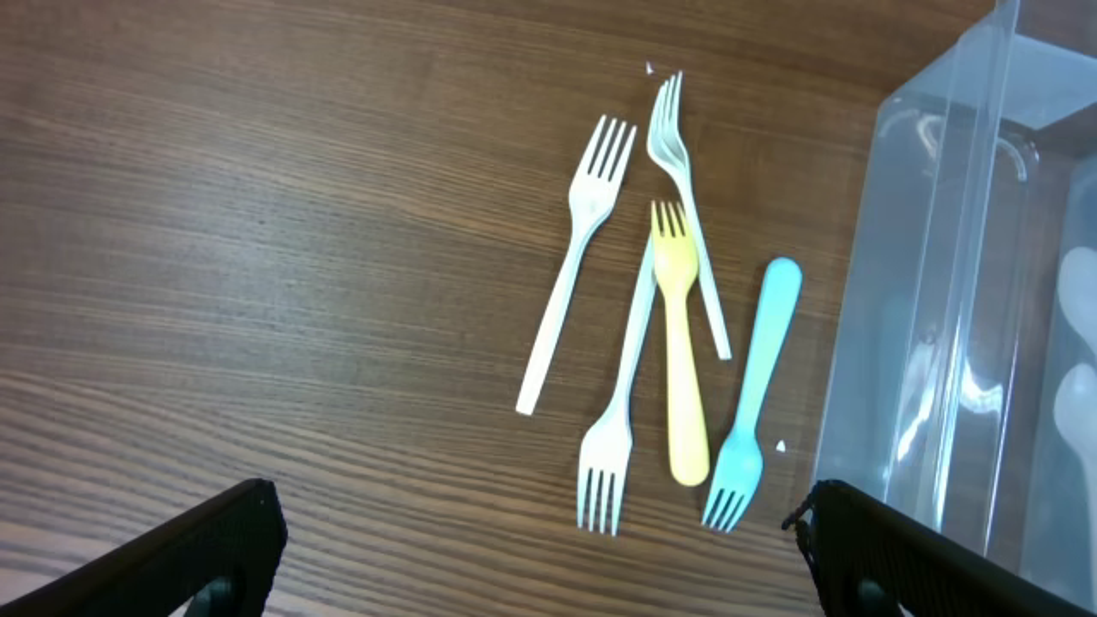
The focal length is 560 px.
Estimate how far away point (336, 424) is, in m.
0.291
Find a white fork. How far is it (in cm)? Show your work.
Position in the image: (595, 185)
Edge pixels: (520, 412), (618, 120)
Size in pixels = √((618 - 520)² + (412 - 120)²) = 308 px
Actual size ≈ 17.7 cm
Distance from the camera = focal length · actual size / size in pixels = 560 · 17.7 / 308 = 32.2 cm
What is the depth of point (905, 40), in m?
0.348
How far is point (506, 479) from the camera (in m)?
0.294
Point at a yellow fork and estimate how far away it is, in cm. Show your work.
Position in the image: (672, 240)
Edge pixels: (671, 205), (693, 485)
Size in pixels = √((693 - 671)² + (485 - 205)²) = 281 px
Actual size ≈ 15.6 cm
Distance from the camera = focal length · actual size / size in pixels = 560 · 15.6 / 281 = 31.1 cm
